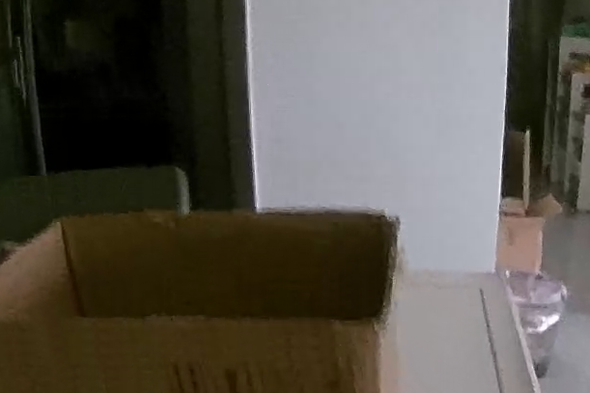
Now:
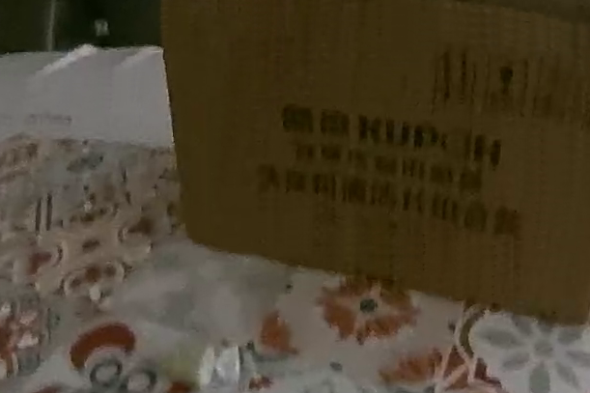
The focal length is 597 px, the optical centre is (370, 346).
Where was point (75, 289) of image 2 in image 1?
out of view
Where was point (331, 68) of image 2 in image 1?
[85, 387]
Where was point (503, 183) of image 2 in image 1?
out of view
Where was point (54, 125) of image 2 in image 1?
out of view
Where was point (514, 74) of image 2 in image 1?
[239, 378]
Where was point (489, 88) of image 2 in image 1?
out of view
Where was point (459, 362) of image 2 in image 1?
out of view
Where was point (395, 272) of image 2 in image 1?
out of view
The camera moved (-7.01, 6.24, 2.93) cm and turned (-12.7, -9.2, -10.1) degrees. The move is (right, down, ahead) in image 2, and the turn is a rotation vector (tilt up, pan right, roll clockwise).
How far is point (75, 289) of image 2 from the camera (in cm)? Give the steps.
In image 1: out of view, so can't triangulate
Depth by eye ≈ 30.7 cm
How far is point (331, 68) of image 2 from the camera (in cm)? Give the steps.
In image 1: (85, 387)
Lens distortion: too large to triangulate
Depth by eye ≈ 24.0 cm
